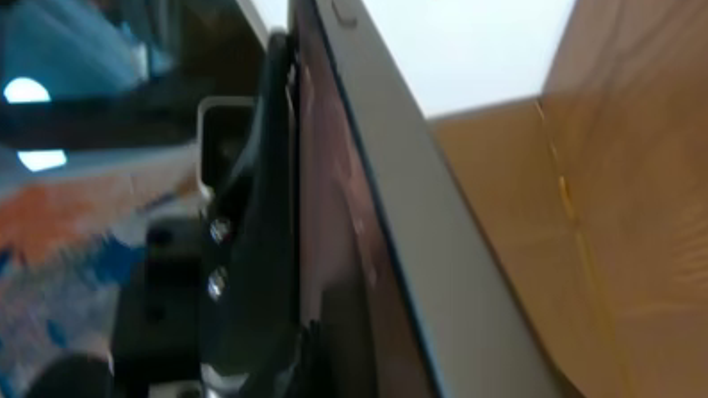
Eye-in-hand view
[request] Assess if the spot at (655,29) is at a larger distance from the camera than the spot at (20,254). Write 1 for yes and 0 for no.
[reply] 0
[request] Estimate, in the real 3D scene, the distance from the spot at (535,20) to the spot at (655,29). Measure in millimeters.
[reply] approx. 216 mm
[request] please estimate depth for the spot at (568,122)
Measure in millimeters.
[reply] approx. 780 mm
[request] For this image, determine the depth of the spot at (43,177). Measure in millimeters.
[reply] approx. 978 mm
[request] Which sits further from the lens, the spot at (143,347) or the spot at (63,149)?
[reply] the spot at (63,149)
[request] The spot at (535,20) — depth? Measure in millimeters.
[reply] approx. 674 mm
